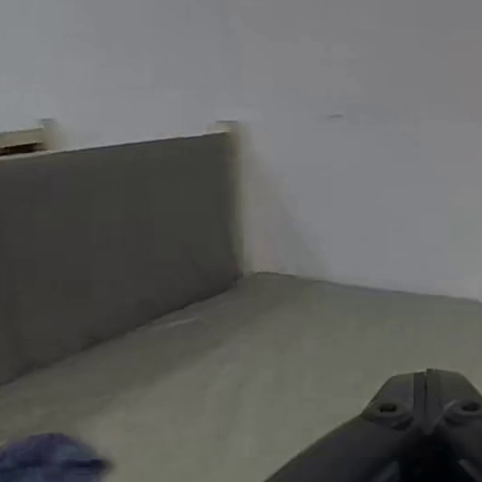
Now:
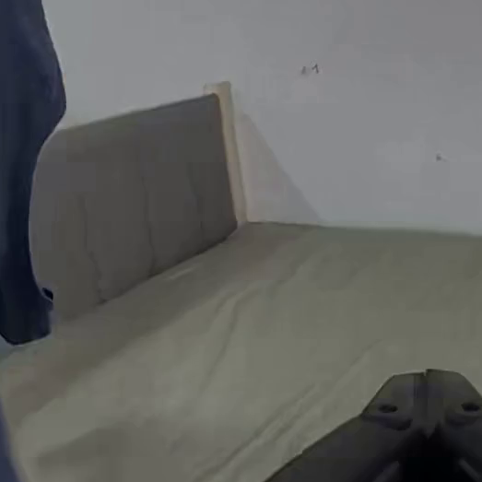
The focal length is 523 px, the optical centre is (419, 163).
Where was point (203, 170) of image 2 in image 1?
[209, 211]
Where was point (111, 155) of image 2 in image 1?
[114, 184]
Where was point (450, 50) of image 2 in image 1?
out of view
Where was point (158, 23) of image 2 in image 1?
[173, 51]
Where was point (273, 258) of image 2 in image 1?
[279, 313]
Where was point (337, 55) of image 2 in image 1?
[364, 103]
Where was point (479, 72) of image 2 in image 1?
out of view
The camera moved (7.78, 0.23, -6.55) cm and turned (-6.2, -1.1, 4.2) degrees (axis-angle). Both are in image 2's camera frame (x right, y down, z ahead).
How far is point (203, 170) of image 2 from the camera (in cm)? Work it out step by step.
Match in image 1: (209, 211)
Lens distortion: too large to triangulate
Estimated depth ≈ 124.1 cm
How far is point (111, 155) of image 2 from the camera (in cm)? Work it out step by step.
Match in image 1: (114, 184)
Lens distortion: too large to triangulate
Estimated depth ≈ 96.7 cm
